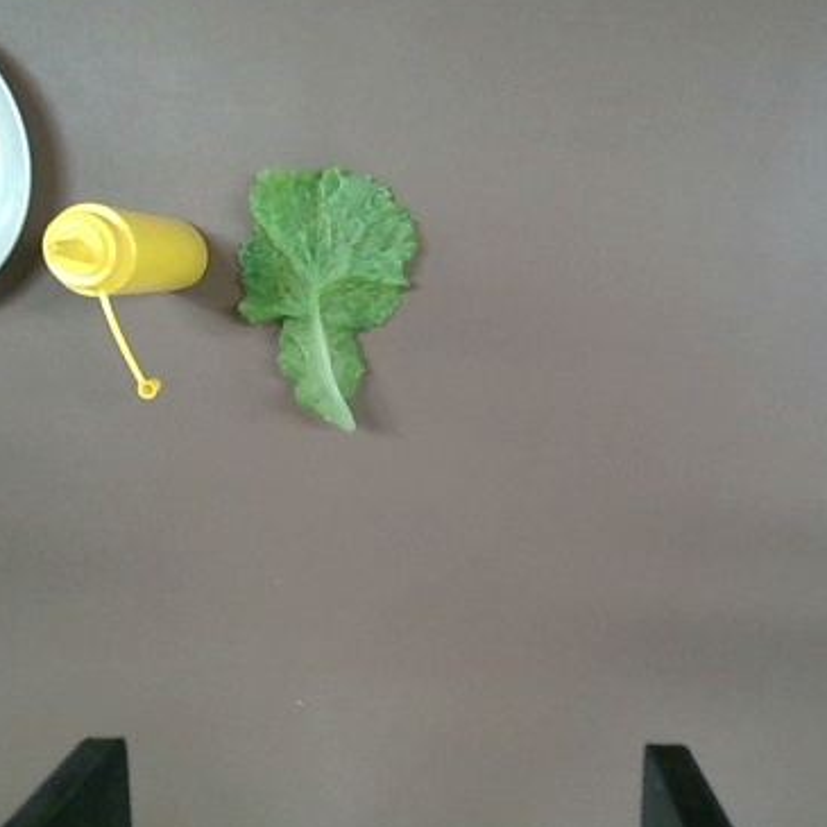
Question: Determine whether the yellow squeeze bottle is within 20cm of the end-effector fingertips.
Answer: no

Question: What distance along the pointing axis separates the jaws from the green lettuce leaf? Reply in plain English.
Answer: The forward offset of the green lettuce leaf from the gripper's fingertips along the gripper's pointing direction is 42.5cm.

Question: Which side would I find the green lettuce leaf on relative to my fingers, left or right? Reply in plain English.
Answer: Compared with the jaws, the green lettuce leaf is off to the left.

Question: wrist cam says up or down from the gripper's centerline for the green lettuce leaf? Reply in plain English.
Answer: Pointing the TCP at the green lettuce leaf means moving it in the image up.

